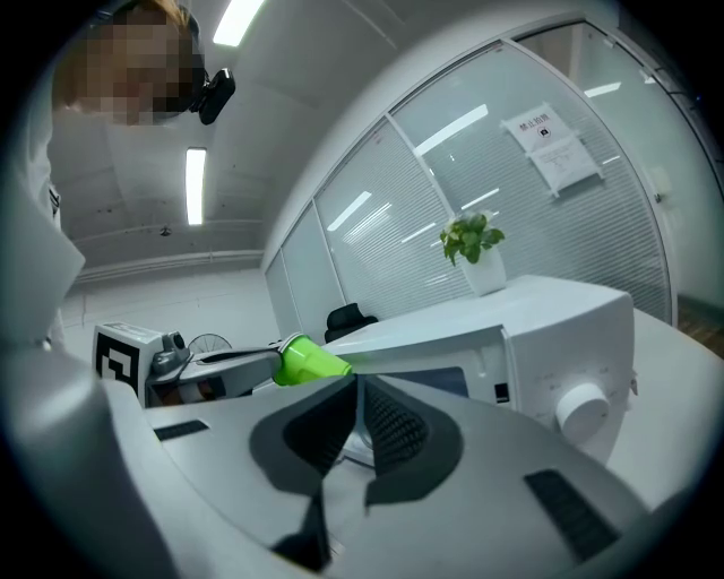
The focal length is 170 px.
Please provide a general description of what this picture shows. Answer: The picture shows a wide-angle view from a gripper with dark jaws, facing a white appliance with a plant on top and a green cup nearby, in a room with glass partitions and a person with a blurred face at the upper left.
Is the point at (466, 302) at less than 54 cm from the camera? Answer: yes
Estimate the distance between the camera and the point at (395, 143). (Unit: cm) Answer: 100.8 cm
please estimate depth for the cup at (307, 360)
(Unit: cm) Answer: 18.2 cm
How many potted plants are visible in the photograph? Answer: There is one potted plant visible.
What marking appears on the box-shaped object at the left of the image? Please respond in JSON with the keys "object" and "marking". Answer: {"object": "box-shaped object at the left", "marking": "black and white square geometric marker"}
